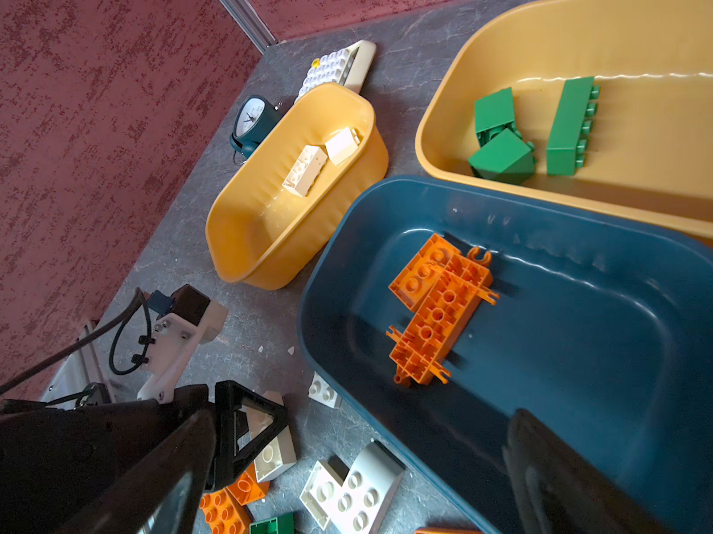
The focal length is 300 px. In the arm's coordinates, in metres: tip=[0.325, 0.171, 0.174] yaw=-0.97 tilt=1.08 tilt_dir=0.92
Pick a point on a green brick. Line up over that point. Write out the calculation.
Green brick: pixel (575, 110)
Where the gripper would land: (469, 442)
Offset right in the picture: about 0.124 m
Offset up in the picture: about 0.204 m
Picture right, in the arm's axes = (cos(yaw), sin(yaw)) = (cos(-0.97), sin(-0.97)) = (0.565, -0.825)
Picture up, in the arm's axes = (-sin(yaw), cos(yaw)) = (0.825, 0.565)
Move = offset right * picture right + offset up * picture up = 0.124 * (0.565, -0.825) + 0.204 * (0.825, 0.565) = (0.238, 0.013) m
Target = tip + move = (0.325, 0.171) + (0.238, 0.013) = (0.563, 0.184) m
Length of the move = sqrt(0.238^2 + 0.013^2) = 0.238 m
Lined up to begin with (within 0.02 m)? 0.238 >= 0.02, so no
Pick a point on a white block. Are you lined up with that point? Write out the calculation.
White block: pixel (305, 169)
Where the gripper would land: (469, 442)
Offset right in the picture: about -0.151 m
Offset up in the picture: about 0.294 m
Picture right, in the arm's axes = (cos(yaw), sin(yaw)) = (cos(-0.97), sin(-0.97)) = (0.565, -0.825)
Picture up, in the arm's axes = (-sin(yaw), cos(yaw)) = (0.825, 0.565)
Move = offset right * picture right + offset up * picture up = -0.151 * (0.565, -0.825) + 0.294 * (0.825, 0.565) = (0.157, 0.291) m
Target = tip + move = (0.325, 0.171) + (0.157, 0.291) = (0.482, 0.462) m
Length of the move = sqrt(0.157^2 + 0.291^2) = 0.331 m
Lined up (within 0.02 m)? 0.331 >= 0.02, so no
